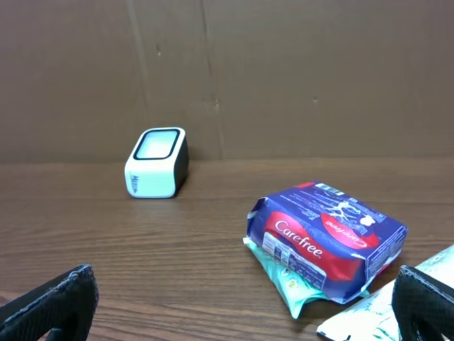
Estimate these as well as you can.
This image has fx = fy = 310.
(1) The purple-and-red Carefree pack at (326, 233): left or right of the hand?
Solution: right
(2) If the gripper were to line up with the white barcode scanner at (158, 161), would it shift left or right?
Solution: left
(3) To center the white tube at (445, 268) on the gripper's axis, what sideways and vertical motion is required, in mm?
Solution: right by 185mm, down by 128mm
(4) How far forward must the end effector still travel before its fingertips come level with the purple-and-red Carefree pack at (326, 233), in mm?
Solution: 156mm
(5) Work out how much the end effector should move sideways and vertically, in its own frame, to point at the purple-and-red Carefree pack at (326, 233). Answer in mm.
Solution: right by 74mm, down by 96mm
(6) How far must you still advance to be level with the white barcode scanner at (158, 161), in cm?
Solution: 40.4cm
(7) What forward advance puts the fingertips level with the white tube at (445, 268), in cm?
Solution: 14.6cm
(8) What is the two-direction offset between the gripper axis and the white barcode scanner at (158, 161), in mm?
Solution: left by 146mm, down by 132mm
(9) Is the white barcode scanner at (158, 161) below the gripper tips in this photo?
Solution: no
